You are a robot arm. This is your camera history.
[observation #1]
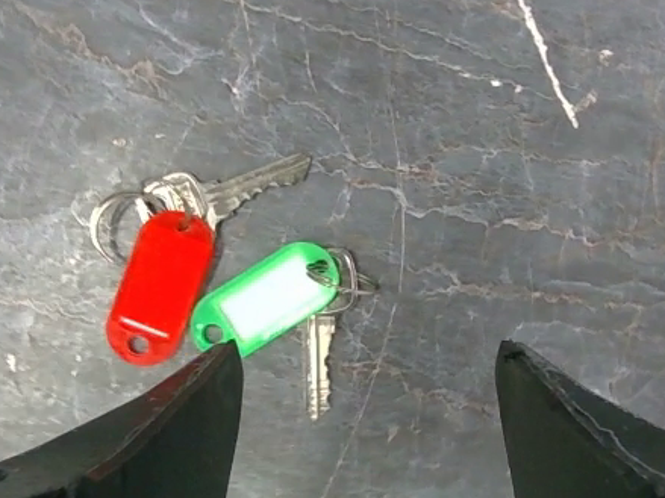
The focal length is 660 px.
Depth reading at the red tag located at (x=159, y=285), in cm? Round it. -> 19 cm.
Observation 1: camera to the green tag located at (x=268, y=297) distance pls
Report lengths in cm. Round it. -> 20 cm.
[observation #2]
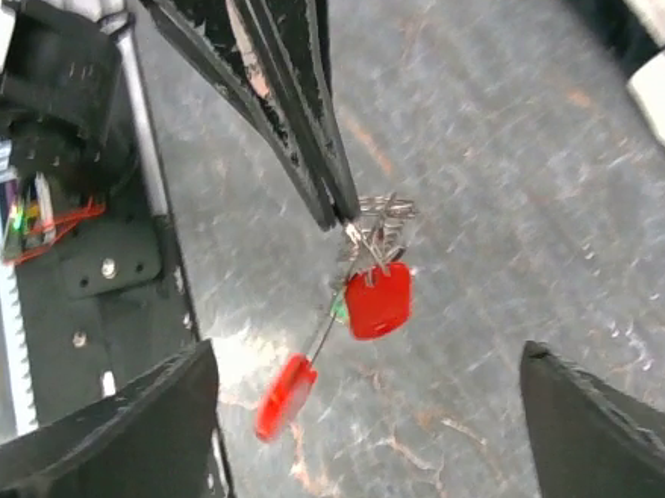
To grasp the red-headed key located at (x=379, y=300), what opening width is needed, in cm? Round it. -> 2 cm.
